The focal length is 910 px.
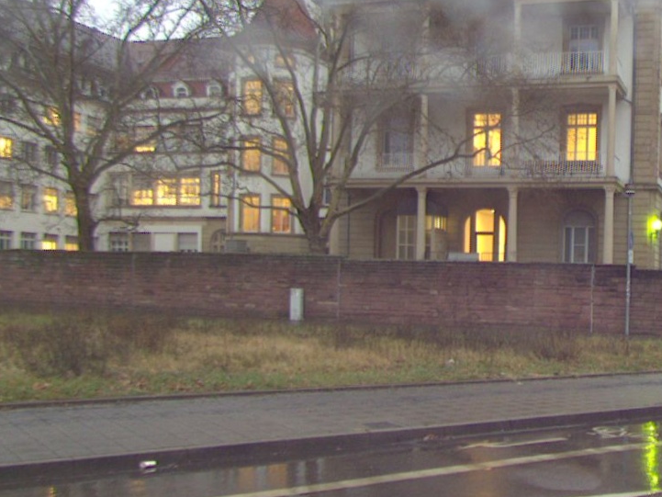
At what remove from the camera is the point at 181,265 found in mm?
36695

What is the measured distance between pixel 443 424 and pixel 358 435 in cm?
111

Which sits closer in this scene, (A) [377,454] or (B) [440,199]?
(A) [377,454]

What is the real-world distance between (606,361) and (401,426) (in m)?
8.23

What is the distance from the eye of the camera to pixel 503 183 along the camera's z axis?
4102 centimetres

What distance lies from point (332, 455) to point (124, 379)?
14.5 feet

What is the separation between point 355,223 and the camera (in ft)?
155

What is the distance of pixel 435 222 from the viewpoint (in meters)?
43.0

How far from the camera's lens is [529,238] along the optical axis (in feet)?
142

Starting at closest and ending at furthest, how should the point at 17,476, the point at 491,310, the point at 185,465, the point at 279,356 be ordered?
the point at 17,476 < the point at 185,465 < the point at 279,356 < the point at 491,310

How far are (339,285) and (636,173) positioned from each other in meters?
16.6

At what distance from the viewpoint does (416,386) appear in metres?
13.3

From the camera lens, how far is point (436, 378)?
13.9 m

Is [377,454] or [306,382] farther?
[306,382]

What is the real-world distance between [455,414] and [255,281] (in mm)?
24578

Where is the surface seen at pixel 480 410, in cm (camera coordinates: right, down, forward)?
(186, 193, 1116)

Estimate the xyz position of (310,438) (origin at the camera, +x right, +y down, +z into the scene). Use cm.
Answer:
(-19, 188, 948)

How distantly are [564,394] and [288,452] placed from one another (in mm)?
5173

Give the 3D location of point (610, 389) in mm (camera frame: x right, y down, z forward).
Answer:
(4301, 2080, 13545)

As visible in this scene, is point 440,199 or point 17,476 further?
point 440,199

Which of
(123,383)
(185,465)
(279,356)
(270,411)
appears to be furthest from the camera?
(279,356)

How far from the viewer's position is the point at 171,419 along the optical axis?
403 inches

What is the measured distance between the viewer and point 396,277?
3236 centimetres
